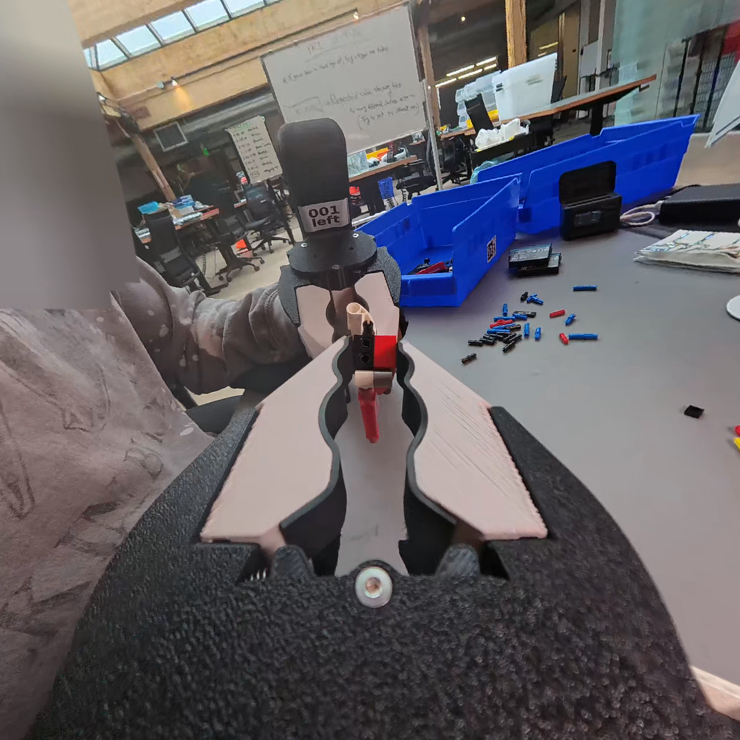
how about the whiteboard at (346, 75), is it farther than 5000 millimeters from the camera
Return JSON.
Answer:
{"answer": false}
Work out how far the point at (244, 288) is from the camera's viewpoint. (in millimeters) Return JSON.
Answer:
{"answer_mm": 4046}
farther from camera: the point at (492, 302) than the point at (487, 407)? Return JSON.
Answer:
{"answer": true}
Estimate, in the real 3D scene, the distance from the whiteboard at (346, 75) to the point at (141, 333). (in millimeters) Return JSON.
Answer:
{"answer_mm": 2395}
